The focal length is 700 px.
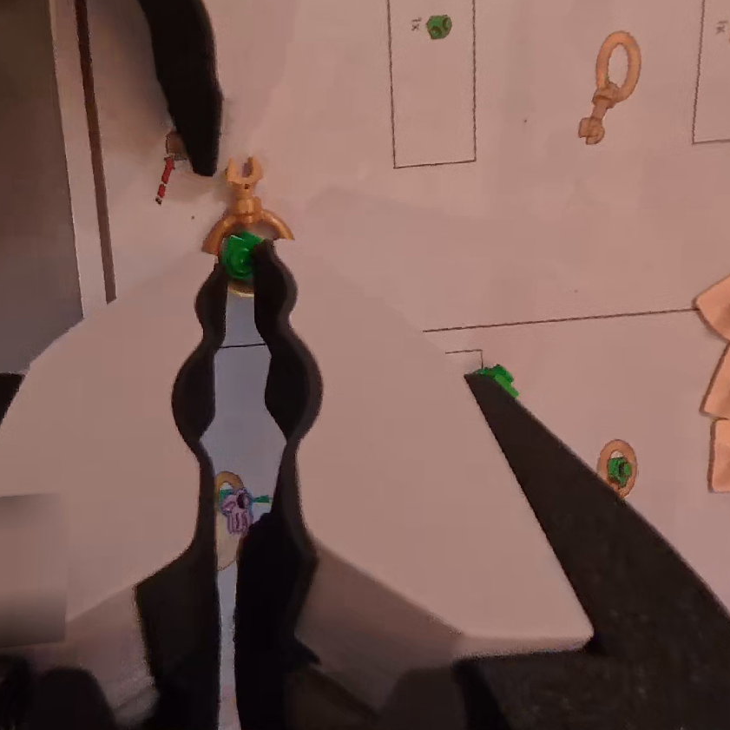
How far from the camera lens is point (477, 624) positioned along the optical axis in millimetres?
69

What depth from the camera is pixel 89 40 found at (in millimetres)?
133

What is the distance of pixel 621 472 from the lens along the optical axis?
17.1 cm

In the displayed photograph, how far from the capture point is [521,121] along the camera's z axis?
0.497ft

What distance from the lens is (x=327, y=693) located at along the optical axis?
0.16 metres

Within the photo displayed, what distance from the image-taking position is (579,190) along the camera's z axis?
0.515 ft

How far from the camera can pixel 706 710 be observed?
6.6cm

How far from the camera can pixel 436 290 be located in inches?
6.13

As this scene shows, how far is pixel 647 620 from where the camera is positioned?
0.07 m
